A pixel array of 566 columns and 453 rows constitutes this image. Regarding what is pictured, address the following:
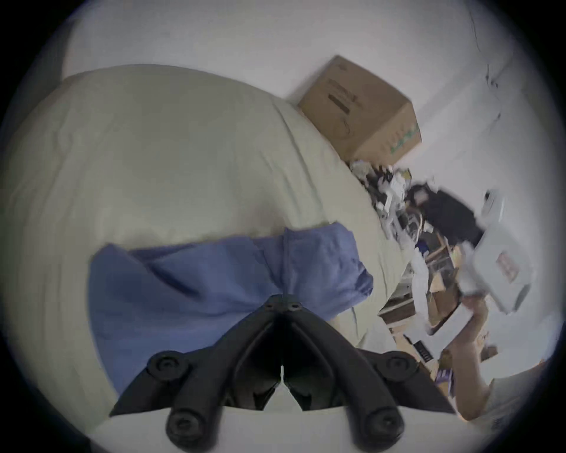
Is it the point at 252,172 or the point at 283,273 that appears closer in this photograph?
the point at 283,273

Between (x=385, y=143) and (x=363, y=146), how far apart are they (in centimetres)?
16.8

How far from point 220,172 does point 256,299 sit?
0.218m

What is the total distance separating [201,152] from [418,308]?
1.023 meters

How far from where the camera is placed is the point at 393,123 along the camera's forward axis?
0.595m

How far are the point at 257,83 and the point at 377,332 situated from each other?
122.6 cm

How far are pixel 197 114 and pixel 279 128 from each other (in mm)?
305

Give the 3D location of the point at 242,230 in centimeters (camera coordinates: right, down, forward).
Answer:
(-6.1, 0.5, 24.5)

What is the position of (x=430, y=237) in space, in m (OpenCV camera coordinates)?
(2.304, 0.164, 1.950)

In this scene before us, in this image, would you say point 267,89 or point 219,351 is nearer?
point 219,351

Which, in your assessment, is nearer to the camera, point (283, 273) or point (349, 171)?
point (283, 273)

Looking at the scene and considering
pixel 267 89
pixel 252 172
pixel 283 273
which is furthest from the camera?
pixel 267 89

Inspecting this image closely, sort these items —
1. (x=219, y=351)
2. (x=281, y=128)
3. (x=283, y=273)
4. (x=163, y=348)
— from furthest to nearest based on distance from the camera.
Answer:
(x=281, y=128)
(x=283, y=273)
(x=163, y=348)
(x=219, y=351)

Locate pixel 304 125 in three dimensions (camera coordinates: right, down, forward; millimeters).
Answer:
(109, -518, 748)

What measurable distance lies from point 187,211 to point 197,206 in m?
0.019

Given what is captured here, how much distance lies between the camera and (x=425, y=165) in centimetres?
202.6

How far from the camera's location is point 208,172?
25.9 cm

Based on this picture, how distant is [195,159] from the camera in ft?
0.838

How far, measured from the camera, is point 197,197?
226mm

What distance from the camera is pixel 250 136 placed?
0.395 metres

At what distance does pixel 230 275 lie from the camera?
0.187m

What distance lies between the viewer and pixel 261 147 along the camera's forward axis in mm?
393

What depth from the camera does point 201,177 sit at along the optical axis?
0.246 m
